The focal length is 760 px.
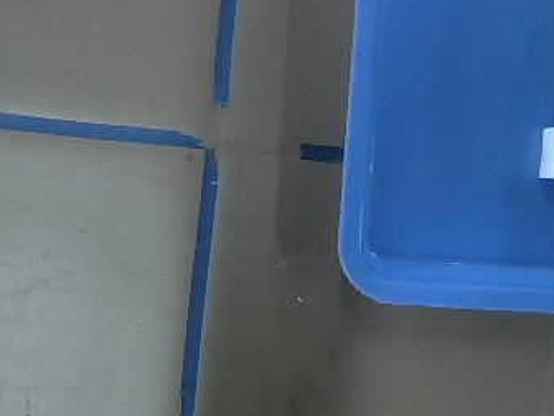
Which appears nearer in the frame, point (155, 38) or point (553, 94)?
point (155, 38)

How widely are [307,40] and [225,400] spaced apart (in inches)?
9.48

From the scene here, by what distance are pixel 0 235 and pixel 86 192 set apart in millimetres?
62

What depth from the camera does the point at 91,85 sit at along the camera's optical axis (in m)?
0.481

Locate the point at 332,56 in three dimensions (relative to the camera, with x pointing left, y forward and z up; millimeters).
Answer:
(-35, 498, 97)

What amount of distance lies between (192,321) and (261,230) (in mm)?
75

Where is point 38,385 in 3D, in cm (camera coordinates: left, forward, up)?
(15.6, 48.9, -11.7)

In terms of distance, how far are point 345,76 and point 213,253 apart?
0.466ft

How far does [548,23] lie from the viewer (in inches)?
20.17

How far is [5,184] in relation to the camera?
0.478 m

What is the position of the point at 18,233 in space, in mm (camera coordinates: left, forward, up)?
(167, 481, -17)

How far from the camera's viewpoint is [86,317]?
490mm

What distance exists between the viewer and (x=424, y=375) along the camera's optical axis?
0.519m

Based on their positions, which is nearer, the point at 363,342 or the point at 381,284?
the point at 381,284

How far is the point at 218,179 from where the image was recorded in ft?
1.622

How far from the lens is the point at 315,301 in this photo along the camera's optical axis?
507 mm

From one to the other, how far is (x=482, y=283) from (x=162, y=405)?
22.0cm

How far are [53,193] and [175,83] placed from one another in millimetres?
106

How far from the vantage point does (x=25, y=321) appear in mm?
486

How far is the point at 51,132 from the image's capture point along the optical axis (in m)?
0.480
